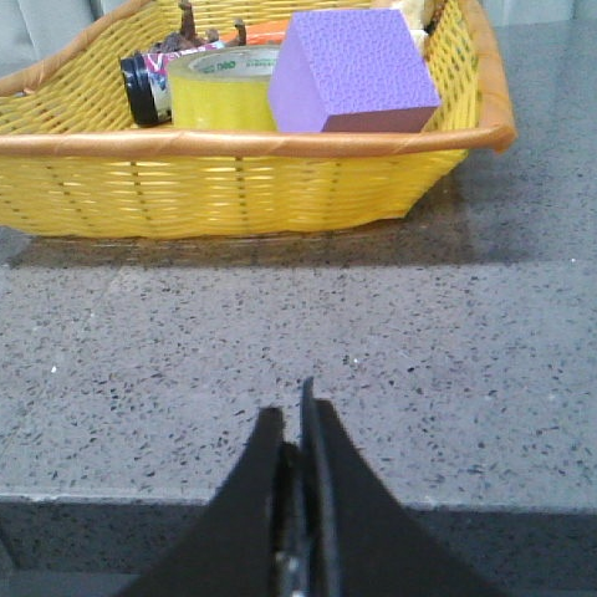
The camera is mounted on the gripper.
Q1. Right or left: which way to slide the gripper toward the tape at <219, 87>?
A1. Pretty sure it's left.

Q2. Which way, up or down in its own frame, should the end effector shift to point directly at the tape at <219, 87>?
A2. To aim directly at the tape at <219, 87>, the end effector must shift, in its own frame, up.

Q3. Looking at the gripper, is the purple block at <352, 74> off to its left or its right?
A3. Looks like right.

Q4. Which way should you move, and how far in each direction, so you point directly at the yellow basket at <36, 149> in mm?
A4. 113 millimetres left and 31 millimetres up, then it's aligned.

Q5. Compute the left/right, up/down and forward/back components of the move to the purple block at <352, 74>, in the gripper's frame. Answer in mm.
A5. In the tool frame, the offset from the fingertips to the purple block at <352, 74> is 27 millimetres right, 62 millimetres up and 210 millimetres forward.

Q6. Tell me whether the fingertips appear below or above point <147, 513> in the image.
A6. The fingertips appear above point <147, 513> in the image.

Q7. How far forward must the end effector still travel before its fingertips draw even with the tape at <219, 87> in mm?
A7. 270 millimetres.

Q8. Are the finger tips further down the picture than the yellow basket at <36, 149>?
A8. Yes.

